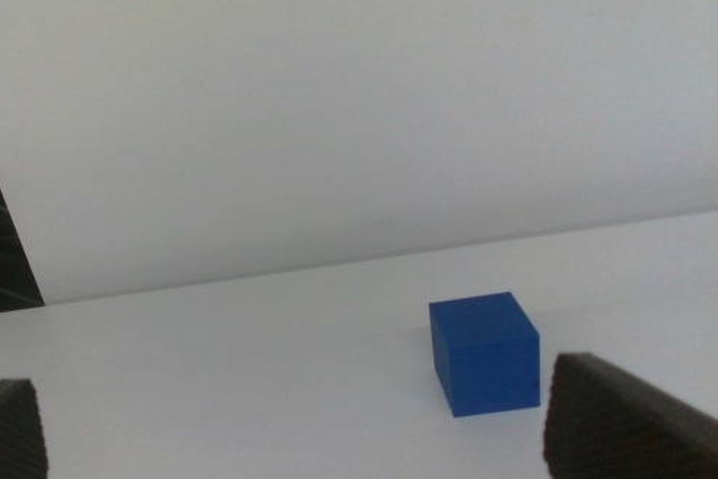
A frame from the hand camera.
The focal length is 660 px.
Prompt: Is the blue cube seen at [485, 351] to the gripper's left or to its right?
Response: right

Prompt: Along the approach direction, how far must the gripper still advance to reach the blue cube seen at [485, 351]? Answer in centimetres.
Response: 23 cm in the pointing direction.

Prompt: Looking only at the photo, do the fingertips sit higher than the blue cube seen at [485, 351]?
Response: No.

